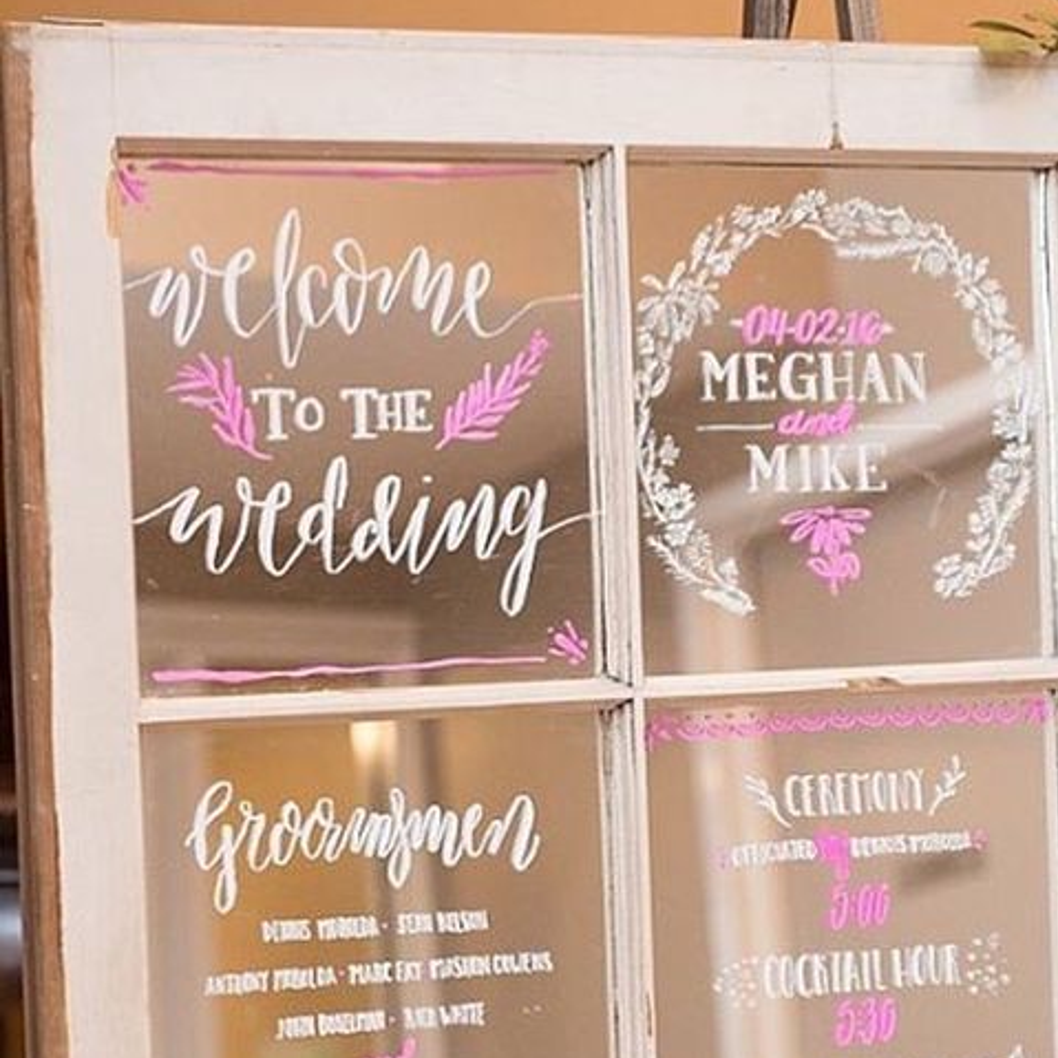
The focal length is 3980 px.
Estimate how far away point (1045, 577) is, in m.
2.582
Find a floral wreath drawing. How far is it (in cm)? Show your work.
Pixel: (847, 241)
Edges: (639, 365), (1032, 392)
Span in the image = sqrt((1032 - 639)^2 + (392 - 365)^2) = 394 px
Physical span: about 25.0 cm
Distance = focal length * physical span / span in the image = 3980 * 25.0 / 394 = 252.5 cm
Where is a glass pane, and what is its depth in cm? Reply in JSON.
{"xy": [376, 979], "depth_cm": 246.8}
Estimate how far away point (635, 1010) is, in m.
2.485
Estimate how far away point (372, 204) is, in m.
2.444
